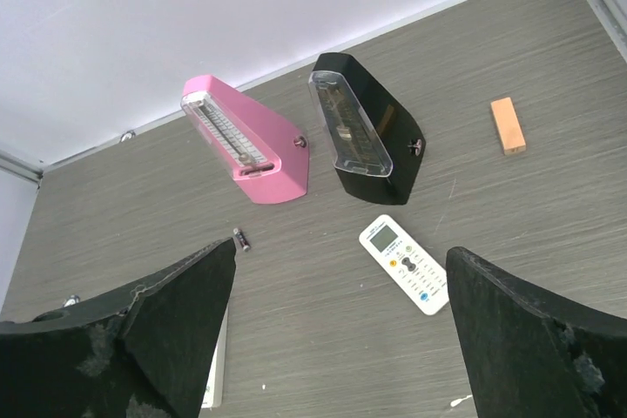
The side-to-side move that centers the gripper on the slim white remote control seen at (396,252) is 2.4 in right.
